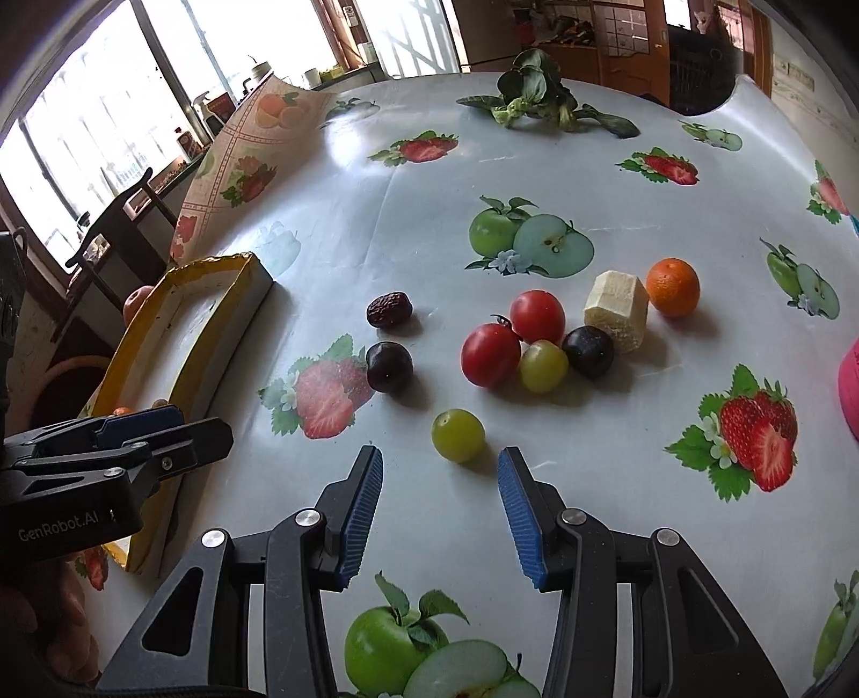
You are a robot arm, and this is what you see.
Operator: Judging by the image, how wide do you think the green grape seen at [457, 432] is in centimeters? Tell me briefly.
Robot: About 2.3 cm across.
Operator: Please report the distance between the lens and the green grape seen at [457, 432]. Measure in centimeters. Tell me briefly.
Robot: Depth: 14.3 cm.
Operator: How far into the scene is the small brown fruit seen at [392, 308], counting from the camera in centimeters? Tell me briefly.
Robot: 20.3 cm.
